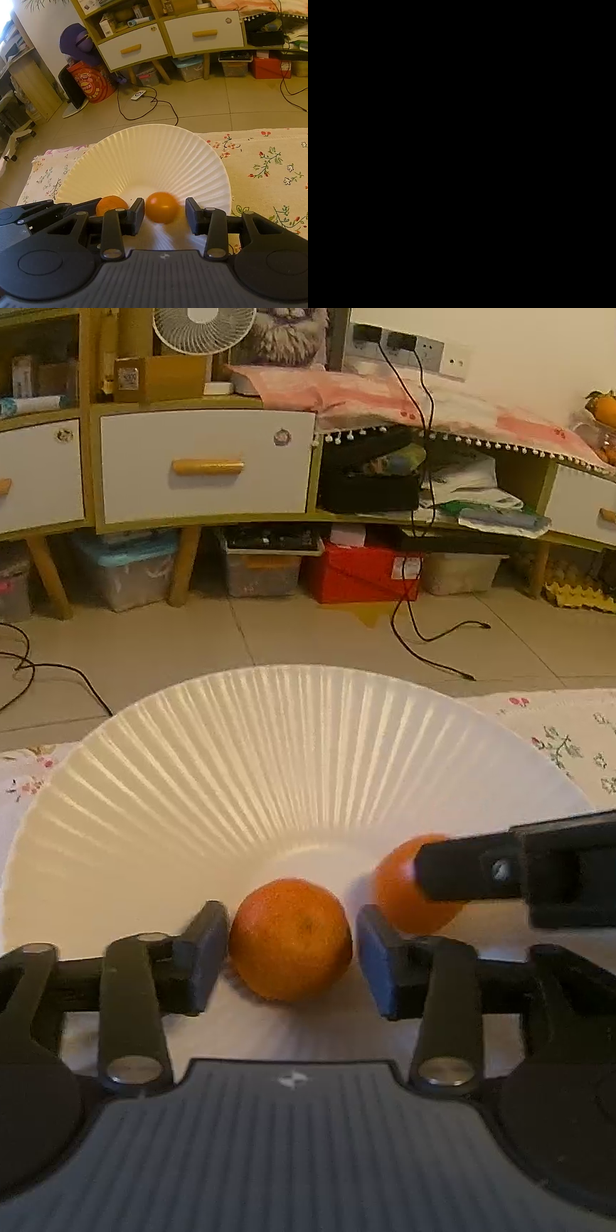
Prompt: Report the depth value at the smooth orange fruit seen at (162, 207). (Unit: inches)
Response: 5.3 in or so.

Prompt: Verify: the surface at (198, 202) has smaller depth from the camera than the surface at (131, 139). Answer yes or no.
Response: Yes

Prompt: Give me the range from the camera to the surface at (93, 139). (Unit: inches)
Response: 37.4 in or so.

